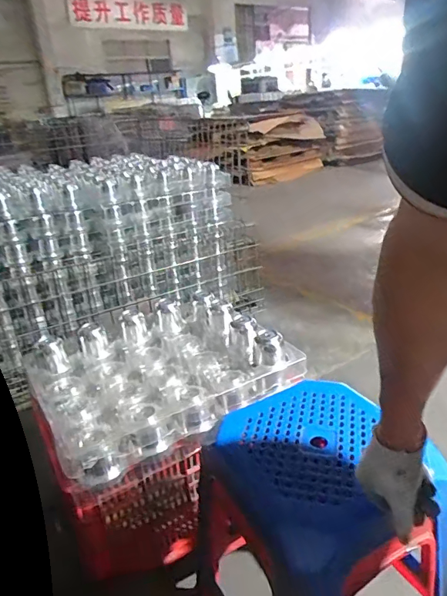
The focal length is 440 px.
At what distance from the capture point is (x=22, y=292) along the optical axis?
139.5 centimetres

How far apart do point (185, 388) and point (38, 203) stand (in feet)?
2.610

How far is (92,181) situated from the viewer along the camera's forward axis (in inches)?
59.98

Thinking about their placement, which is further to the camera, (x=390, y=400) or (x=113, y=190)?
(x=113, y=190)

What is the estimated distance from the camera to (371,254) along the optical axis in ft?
8.460

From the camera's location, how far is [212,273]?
177.0cm

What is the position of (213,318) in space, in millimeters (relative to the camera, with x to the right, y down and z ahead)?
(-25, 54, 1164)

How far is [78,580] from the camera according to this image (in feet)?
3.200

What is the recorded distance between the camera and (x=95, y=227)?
58.61 inches

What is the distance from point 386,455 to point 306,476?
13.6cm

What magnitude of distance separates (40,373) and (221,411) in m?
0.418

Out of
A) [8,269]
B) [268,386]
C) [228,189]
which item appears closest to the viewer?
[268,386]

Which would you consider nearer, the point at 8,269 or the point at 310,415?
the point at 310,415

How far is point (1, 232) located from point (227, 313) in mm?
757

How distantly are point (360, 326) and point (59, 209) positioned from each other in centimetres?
125.7

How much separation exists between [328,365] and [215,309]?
0.682 meters

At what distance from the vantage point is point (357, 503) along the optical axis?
0.527 meters

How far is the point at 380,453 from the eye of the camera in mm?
481

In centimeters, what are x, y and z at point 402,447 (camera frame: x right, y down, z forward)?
(19.0, 15.9, 46.7)

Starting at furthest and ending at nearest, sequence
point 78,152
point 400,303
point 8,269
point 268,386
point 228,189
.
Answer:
point 78,152
point 228,189
point 8,269
point 268,386
point 400,303

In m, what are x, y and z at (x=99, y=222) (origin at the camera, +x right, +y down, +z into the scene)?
(-0.418, -0.256, 1.490)

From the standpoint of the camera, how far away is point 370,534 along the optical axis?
0.522 meters

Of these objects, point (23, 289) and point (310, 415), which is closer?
point (310, 415)
